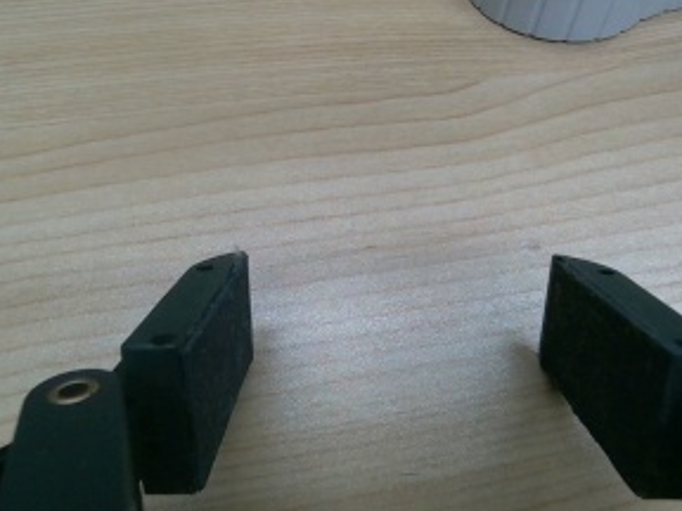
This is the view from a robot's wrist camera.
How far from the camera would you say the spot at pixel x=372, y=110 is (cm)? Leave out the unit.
14.2
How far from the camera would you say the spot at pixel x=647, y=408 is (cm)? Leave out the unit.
6.5
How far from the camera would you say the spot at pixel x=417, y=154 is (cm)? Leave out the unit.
13.4
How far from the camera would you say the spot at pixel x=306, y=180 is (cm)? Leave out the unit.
12.9
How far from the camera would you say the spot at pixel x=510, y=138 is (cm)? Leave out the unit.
13.6
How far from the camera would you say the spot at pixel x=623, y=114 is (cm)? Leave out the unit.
14.1
